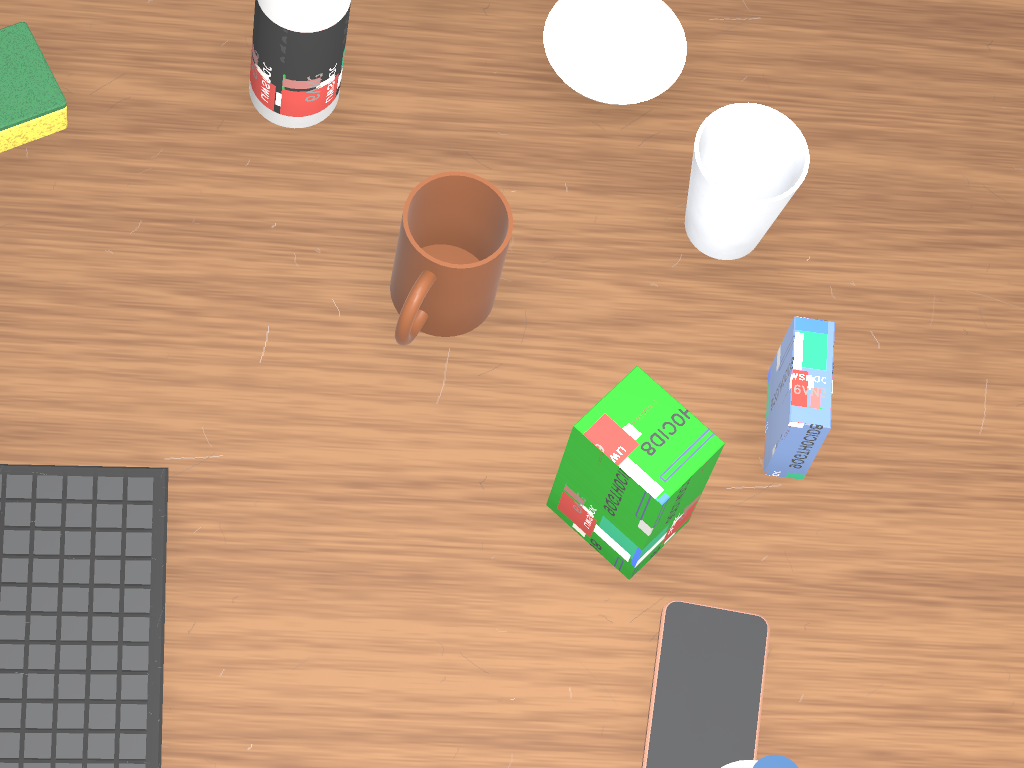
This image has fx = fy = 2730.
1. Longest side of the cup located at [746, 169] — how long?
About 0.1 m.
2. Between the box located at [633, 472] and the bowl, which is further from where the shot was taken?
The bowl.
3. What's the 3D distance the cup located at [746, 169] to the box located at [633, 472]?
About 0.3 m.
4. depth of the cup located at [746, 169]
About 1.9 m.
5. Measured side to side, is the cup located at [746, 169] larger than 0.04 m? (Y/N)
Y.
